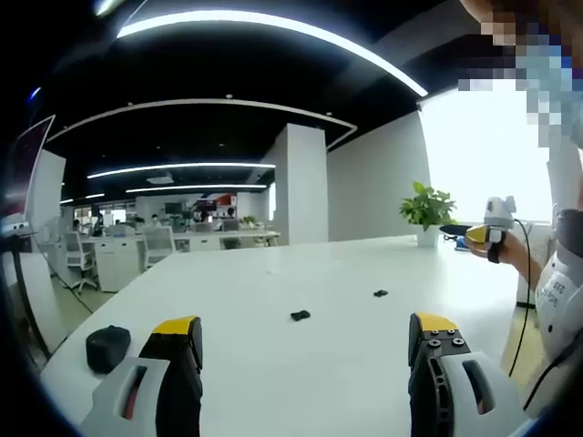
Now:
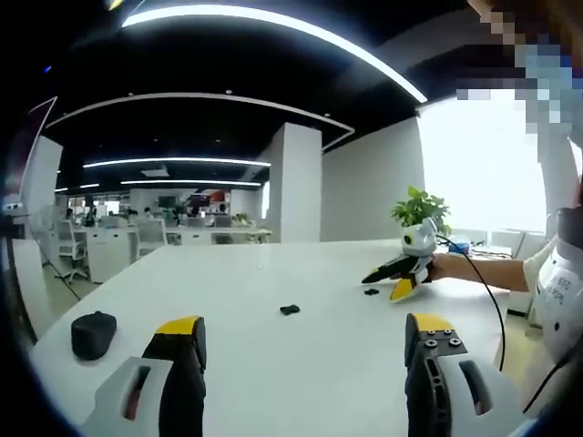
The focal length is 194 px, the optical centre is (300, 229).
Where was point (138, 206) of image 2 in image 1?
[144, 213]
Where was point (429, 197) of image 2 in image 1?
[435, 192]
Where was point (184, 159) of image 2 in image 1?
[188, 165]
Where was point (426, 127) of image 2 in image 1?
[429, 121]
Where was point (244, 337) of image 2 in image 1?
[256, 344]
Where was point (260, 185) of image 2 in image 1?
[266, 187]
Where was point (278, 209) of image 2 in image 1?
[285, 211]
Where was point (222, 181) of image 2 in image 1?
[228, 185]
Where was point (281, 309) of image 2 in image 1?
[292, 315]
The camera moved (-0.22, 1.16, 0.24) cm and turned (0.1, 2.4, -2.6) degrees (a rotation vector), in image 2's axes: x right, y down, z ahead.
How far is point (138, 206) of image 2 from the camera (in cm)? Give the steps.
Match in image 1: (144, 213)
Lens distortion: too large to triangulate
Depth by eye ≈ 458.4 cm
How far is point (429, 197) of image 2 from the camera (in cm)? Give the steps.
Match in image 1: (435, 192)
Lens distortion: too large to triangulate
Depth by eye ≈ 97.9 cm
